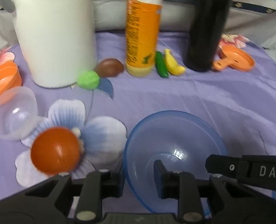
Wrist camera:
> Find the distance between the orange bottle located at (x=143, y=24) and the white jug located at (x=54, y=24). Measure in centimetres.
around 13.2 centimetres
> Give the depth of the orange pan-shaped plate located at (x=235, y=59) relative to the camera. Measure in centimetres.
around 39.6 centimetres
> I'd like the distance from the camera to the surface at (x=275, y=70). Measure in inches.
around 15.9 inches
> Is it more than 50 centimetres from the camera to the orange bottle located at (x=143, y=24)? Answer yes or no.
no
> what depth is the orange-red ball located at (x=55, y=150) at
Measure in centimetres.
around 21.8 centimetres
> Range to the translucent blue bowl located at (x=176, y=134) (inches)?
around 6.9 inches
